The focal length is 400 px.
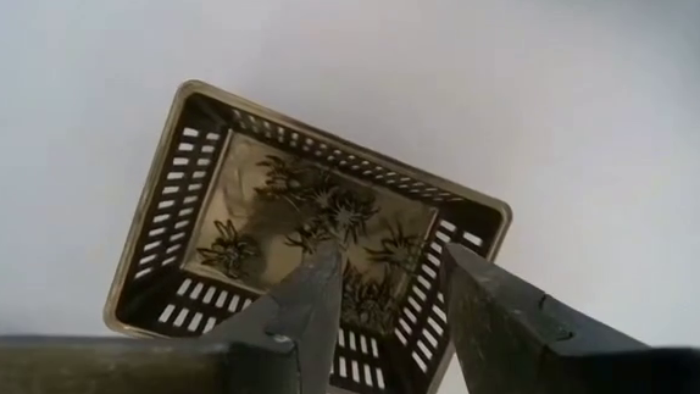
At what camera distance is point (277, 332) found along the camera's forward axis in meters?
0.06

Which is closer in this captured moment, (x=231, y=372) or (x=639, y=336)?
(x=231, y=372)

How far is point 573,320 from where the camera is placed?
63 mm

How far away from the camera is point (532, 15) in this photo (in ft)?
0.74

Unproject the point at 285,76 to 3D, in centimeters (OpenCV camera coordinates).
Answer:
(-3.5, -6.5, 21.2)

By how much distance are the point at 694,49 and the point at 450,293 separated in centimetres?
26.5

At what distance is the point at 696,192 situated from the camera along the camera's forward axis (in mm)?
258

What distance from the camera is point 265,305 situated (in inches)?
2.74

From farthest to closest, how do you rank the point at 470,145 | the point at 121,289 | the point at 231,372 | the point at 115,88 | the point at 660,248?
1. the point at 660,248
2. the point at 470,145
3. the point at 115,88
4. the point at 121,289
5. the point at 231,372

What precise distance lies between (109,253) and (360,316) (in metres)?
0.14

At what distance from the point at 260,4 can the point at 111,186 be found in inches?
4.92

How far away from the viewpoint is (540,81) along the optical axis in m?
0.23

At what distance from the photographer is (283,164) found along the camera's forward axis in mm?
217

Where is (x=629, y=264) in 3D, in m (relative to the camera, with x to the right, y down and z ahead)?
(0.182, 0.044, 0.259)

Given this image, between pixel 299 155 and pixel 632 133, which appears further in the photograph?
pixel 632 133

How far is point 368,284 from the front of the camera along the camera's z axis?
0.23 m

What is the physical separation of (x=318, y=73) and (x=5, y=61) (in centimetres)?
15.7

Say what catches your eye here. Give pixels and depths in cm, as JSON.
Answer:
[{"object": "tray", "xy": [181, 179], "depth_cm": 18.0}]
